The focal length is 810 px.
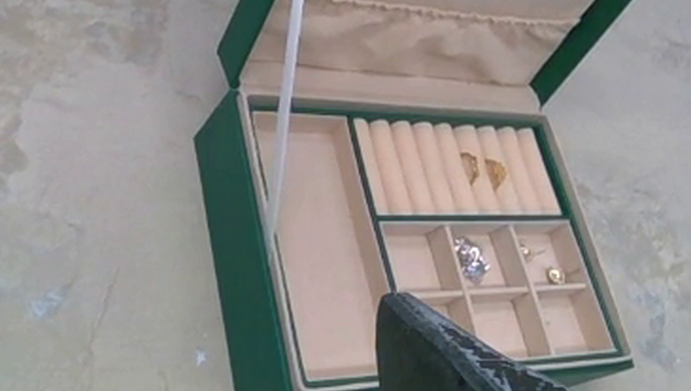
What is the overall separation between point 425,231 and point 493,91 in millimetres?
122

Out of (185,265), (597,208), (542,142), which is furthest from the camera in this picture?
(597,208)

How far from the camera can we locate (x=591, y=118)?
684 millimetres

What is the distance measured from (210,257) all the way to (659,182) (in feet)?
1.316

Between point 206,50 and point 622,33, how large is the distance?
41.3 cm

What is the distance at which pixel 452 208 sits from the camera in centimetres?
48.6

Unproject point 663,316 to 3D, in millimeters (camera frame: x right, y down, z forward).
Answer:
(223, 86, 624)

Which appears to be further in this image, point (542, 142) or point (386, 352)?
point (542, 142)

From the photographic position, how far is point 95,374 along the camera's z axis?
394 mm

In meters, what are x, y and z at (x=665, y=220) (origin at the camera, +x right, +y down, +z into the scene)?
(0.242, 0.018, 0.673)

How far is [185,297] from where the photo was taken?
437 mm

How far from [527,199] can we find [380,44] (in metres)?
0.135

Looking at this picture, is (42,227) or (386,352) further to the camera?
(42,227)

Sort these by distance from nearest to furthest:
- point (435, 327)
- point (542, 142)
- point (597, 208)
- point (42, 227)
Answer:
1. point (435, 327)
2. point (42, 227)
3. point (542, 142)
4. point (597, 208)

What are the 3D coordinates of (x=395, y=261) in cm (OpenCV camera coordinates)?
(2.6, 3.7, 46.5)

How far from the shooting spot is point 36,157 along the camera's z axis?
1.396 feet

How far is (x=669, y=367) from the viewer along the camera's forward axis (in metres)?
0.605

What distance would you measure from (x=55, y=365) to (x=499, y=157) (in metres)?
0.294

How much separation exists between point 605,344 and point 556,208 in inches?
3.38

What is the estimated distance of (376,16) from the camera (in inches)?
18.00

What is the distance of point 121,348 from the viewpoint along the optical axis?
0.407 meters

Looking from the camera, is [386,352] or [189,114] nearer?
[386,352]

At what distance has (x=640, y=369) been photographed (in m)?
0.590
